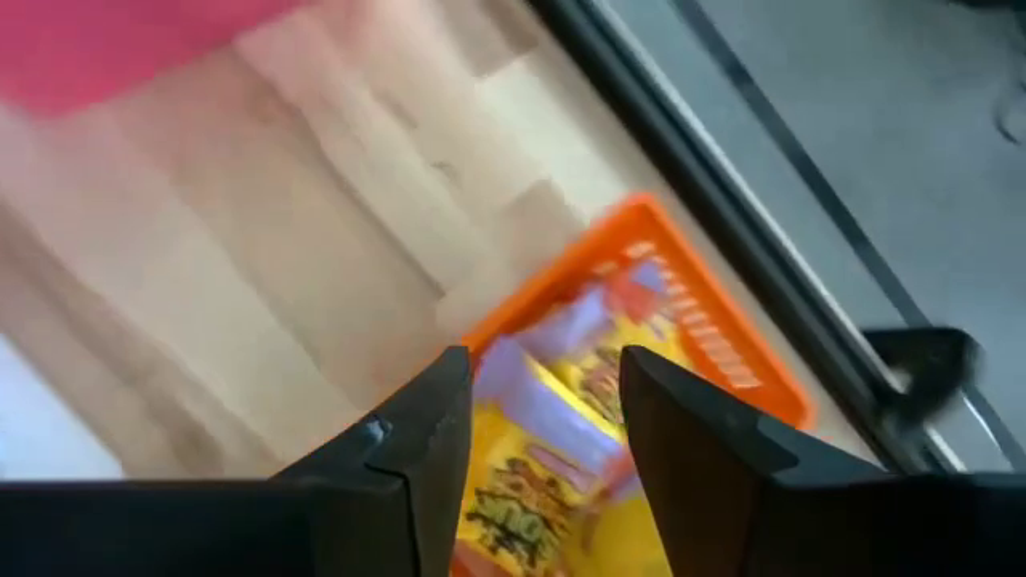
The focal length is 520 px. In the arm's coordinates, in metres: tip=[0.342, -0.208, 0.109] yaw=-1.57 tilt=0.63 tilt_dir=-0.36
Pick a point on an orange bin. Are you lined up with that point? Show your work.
Orange bin: pixel (635, 234)
Going straight down, the gripper lands at: (489, 385)
Error right in the picture: about 0.056 m
Error up in the picture: about 0.058 m
Picture right, in the arm's axes = (cos(yaw), sin(yaw)) = (cos(-1.57), sin(-1.57)) = (0.001, -1.000)
Picture up, in the arm's axes = (-sin(yaw), cos(yaw)) = (1.000, 0.001)
Move = error right * picture right + error up * picture up = 0.056 * (0.001, -1.000) + 0.058 * (1.000, 0.001) = (0.058, -0.056) m
Goal = tip + move = (0.342, -0.208) + (0.058, -0.056) = (0.400, -0.264) m
Distance to move = sqrt(0.058^2 + (-0.056)^2) = 0.081 m
Lined up (within 0.02 m)? 0.081 >= 0.02, so no
